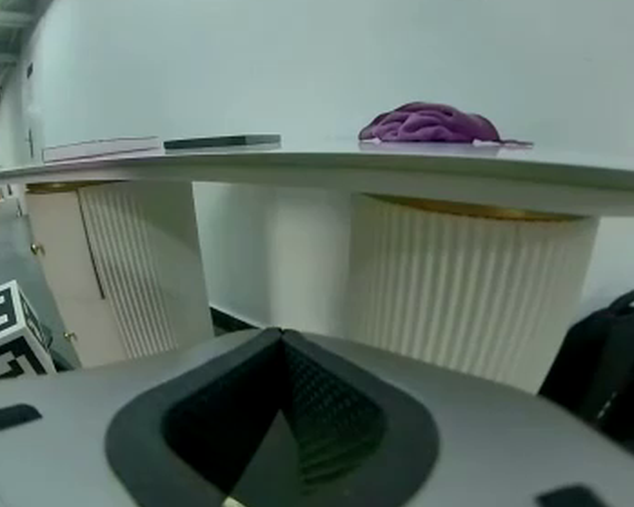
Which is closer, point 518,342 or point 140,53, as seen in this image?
point 518,342

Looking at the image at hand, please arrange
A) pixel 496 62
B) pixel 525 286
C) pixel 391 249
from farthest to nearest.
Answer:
pixel 496 62, pixel 391 249, pixel 525 286

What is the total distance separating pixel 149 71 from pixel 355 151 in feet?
3.766

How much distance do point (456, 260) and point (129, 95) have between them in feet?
4.394

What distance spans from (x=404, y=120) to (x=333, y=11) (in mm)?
455

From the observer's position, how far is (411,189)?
0.135m

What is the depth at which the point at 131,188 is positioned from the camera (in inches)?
16.59

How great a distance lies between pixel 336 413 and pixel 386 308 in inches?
7.77

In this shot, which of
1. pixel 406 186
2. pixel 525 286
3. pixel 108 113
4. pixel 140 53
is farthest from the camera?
pixel 108 113

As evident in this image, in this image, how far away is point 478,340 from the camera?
0.221m

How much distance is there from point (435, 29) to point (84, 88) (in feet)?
5.828

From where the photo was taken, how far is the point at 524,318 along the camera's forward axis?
7.99 inches

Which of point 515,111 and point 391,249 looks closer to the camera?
point 391,249

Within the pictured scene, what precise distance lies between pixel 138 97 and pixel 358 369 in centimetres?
128.5

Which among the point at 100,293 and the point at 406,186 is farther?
the point at 100,293

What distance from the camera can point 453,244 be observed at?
0.199 m

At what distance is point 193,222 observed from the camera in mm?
611

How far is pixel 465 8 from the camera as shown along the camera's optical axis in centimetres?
39.9

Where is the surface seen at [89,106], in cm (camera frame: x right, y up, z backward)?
(-127.4, 78.6, -108.1)

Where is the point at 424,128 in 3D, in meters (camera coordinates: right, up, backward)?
(0.128, 0.141, -0.291)

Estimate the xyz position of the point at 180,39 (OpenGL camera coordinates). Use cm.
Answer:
(-46.4, 73.3, -69.2)

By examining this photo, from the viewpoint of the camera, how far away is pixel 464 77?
46.6cm

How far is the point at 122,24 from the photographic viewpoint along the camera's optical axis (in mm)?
775
